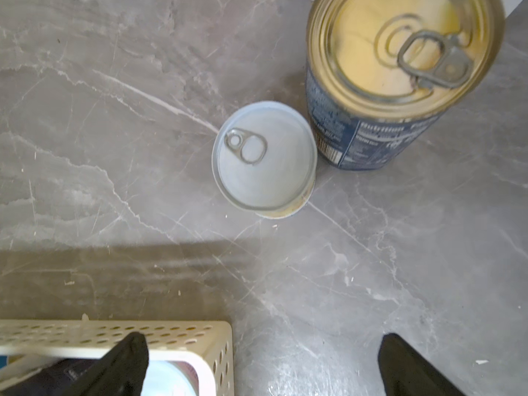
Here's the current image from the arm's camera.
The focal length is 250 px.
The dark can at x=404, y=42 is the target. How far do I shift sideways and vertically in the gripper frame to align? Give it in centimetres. 7.1 centimetres to the right, then 10.0 centimetres up
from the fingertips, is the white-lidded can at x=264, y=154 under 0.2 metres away yes
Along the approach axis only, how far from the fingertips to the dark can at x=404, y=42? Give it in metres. 0.081 metres
